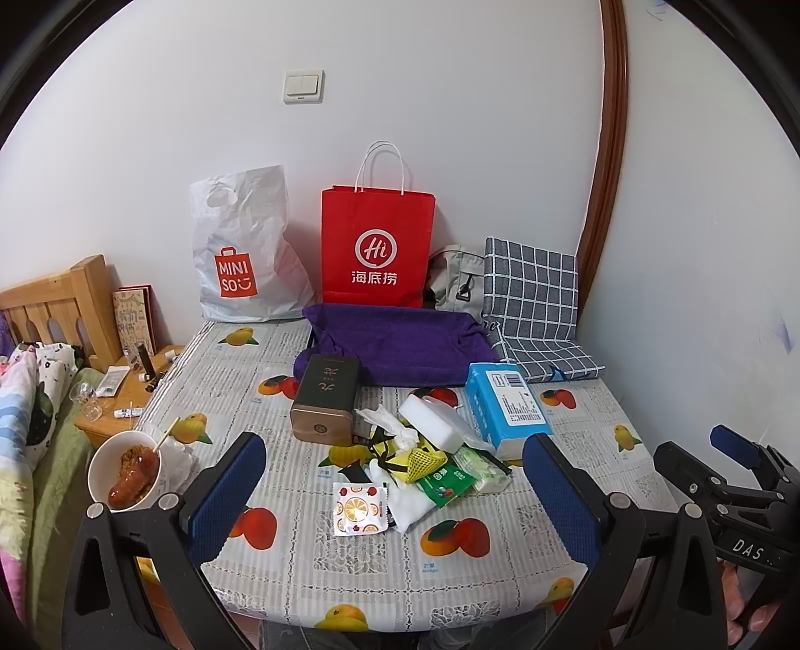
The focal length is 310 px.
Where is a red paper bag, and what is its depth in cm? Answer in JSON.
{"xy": [376, 233], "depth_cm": 59.0}
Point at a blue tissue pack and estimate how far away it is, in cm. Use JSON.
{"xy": [506, 411], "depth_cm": 40.1}
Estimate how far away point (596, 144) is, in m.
0.584
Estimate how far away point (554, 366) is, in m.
0.561
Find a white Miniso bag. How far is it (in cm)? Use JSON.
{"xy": [251, 276], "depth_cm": 52.4}
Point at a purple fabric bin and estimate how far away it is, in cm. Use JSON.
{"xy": [401, 346], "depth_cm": 59.9}
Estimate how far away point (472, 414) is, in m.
0.474
